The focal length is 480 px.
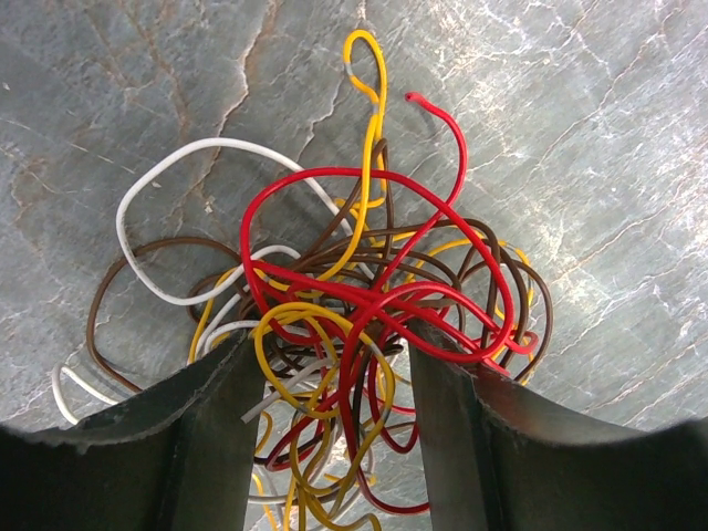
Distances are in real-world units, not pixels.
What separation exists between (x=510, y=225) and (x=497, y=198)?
12 millimetres

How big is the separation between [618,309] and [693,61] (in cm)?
9.5

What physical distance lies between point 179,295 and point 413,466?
0.460ft

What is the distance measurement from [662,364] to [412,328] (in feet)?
0.530

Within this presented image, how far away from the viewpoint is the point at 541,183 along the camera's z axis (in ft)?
0.497

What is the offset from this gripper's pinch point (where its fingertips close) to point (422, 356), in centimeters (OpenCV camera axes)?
(2.3, 0.4, -2.7)

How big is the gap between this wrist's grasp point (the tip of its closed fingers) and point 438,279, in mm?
37

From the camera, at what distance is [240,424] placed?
10.4cm

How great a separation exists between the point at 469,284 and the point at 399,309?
1.96 inches

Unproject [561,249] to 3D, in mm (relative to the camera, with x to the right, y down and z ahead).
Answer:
(73, -6, 169)

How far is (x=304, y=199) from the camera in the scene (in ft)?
0.444

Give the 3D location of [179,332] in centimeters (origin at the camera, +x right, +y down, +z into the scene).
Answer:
(-5.5, 2.1, 15.0)

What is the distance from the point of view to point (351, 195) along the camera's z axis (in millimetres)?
136

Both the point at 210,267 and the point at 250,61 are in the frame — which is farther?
the point at 210,267

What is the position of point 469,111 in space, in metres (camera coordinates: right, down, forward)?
(0.032, -0.043, 0.133)

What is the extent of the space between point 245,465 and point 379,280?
62mm

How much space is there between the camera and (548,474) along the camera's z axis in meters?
0.049

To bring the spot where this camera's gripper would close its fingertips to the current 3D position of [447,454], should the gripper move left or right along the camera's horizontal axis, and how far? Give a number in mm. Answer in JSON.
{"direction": "right", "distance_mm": 24}

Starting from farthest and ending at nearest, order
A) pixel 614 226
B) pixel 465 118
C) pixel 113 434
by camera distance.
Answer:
1. pixel 614 226
2. pixel 465 118
3. pixel 113 434

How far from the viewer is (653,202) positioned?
16.7cm

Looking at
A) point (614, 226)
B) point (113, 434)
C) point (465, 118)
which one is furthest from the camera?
point (614, 226)

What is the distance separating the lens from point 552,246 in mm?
167

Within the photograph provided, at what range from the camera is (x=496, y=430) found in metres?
0.067

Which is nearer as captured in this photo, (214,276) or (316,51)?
(316,51)

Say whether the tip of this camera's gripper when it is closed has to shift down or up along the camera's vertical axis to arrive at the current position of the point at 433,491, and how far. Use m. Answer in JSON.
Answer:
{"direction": "down", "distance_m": 0.032}

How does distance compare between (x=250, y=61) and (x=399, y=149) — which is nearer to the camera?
(x=250, y=61)

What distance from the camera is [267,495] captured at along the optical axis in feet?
0.634
